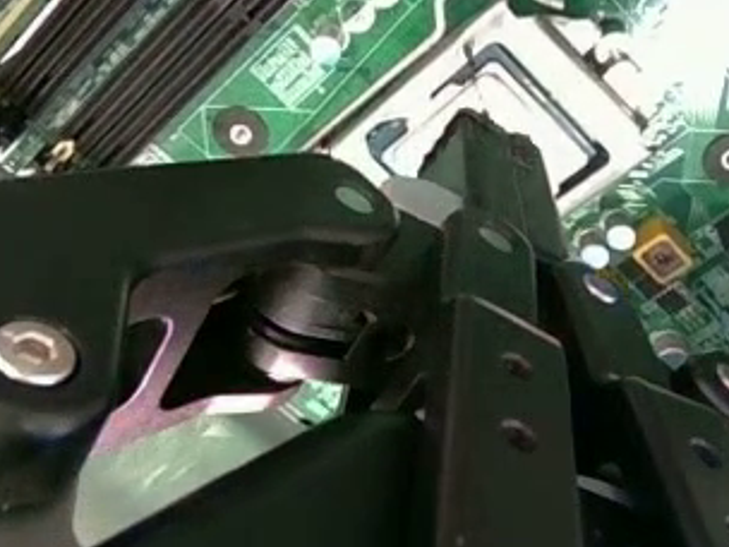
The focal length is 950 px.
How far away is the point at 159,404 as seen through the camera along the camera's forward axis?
10.3 centimetres

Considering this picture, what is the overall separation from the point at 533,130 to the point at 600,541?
123 mm

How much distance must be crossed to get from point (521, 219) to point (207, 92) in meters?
0.10

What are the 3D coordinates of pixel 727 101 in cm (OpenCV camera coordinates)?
(7.6, -3.6, 19.4)

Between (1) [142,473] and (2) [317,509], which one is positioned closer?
(2) [317,509]

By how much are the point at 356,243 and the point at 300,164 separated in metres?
0.01

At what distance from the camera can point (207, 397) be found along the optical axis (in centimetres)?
10.8

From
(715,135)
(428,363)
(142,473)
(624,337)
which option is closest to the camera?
(428,363)

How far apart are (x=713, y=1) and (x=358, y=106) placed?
76mm

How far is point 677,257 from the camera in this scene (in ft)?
0.68

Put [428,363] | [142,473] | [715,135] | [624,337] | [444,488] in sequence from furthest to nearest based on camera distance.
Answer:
[142,473] > [715,135] > [624,337] > [428,363] > [444,488]

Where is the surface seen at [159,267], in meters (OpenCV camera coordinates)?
(-0.019, -0.001, 0.091)

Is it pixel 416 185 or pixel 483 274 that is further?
pixel 416 185

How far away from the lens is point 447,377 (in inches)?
3.44

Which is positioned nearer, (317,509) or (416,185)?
(317,509)

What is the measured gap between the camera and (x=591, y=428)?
4.04 inches

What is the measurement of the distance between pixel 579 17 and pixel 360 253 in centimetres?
10.2

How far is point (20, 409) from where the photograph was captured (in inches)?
2.77

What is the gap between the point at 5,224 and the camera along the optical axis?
8.5 centimetres

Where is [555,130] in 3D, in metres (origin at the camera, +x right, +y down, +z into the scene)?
(0.040, -0.030, 0.195)

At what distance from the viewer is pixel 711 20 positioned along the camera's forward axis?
0.18 m

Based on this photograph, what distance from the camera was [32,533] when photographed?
7.5 cm

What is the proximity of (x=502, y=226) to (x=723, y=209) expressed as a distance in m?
0.11
